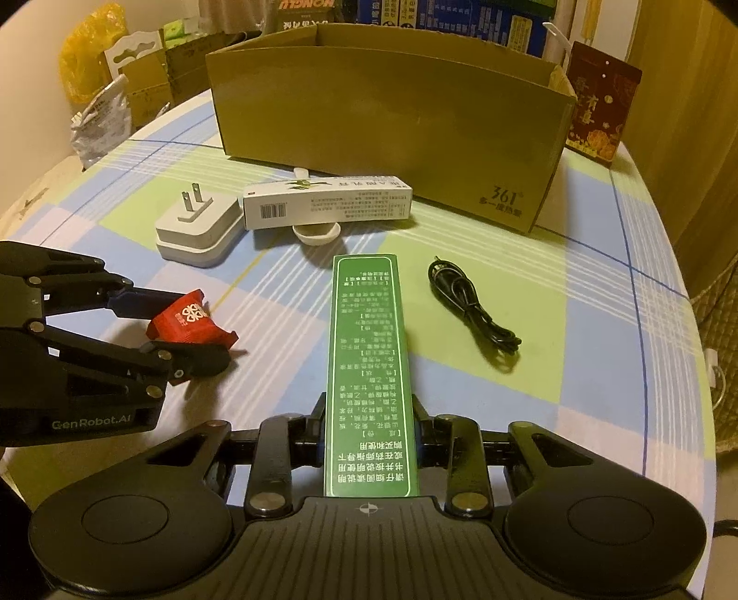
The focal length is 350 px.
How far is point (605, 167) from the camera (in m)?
0.391
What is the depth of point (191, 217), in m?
0.228
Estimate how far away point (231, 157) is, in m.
0.349
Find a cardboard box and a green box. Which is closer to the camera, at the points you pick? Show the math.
Cardboard box: pixel (387, 124), depth ≈ 25.0 cm
Green box: pixel (369, 369), depth ≈ 11.5 cm
Compare the depths: 11.5 < 25.0
Answer: green box
